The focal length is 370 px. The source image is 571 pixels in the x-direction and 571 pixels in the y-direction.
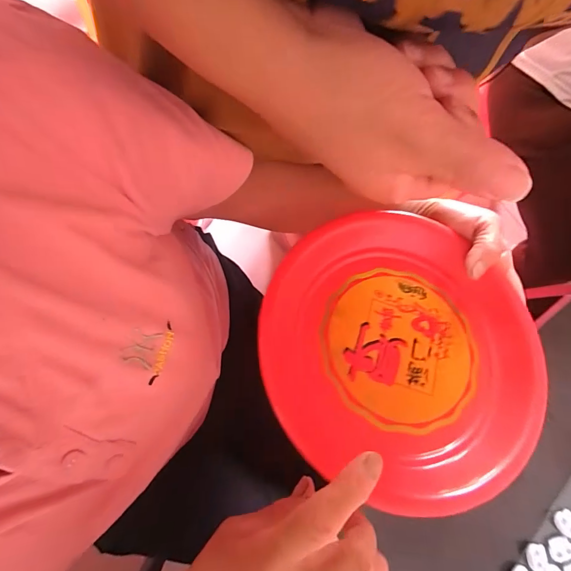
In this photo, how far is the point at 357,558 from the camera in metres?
0.202

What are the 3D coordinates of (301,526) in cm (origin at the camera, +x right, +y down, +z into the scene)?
(0.8, 12.6, 19.2)

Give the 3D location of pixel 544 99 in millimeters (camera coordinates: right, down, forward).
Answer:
(448, -322, 634)

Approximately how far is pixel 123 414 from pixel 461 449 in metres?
0.251

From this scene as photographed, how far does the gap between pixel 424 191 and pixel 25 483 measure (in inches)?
11.07

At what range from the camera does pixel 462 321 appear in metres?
0.325

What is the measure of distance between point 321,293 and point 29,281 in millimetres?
200

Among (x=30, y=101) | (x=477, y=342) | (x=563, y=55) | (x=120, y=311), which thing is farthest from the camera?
(x=563, y=55)

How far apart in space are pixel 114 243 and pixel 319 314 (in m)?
0.163

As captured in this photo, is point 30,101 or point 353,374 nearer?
point 30,101

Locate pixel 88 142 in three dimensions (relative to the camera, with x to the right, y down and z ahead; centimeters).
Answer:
(-9.8, -7.1, 18.2)

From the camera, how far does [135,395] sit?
0.840 ft

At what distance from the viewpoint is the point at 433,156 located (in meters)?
0.146

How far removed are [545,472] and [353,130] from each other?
1.332 ft

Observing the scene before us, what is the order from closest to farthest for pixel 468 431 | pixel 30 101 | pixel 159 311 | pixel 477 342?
pixel 30 101
pixel 159 311
pixel 468 431
pixel 477 342

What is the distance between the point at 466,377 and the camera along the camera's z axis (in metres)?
0.306

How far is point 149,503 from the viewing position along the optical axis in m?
0.447

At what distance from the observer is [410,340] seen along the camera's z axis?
1.014 feet

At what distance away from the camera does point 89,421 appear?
0.773ft

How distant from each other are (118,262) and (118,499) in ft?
0.705

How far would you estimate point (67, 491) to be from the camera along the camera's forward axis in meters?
0.245

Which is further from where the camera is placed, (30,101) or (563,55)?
(563,55)

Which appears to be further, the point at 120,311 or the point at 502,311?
the point at 502,311
